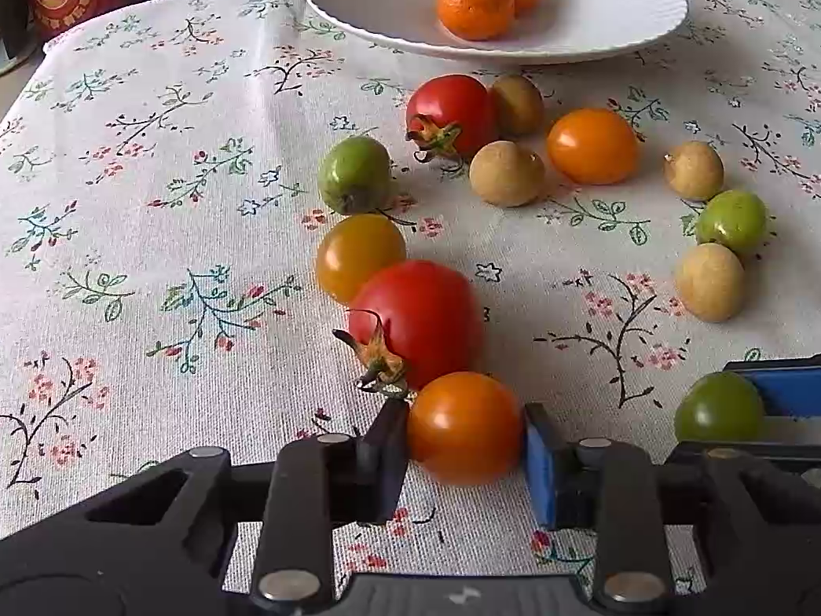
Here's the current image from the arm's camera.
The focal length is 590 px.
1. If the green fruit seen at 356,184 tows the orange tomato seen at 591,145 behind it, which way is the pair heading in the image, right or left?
left
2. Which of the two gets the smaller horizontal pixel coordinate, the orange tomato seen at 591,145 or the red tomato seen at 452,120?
the red tomato
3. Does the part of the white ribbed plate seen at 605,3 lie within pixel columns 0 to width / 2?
no
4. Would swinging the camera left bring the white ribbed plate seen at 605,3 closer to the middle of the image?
no
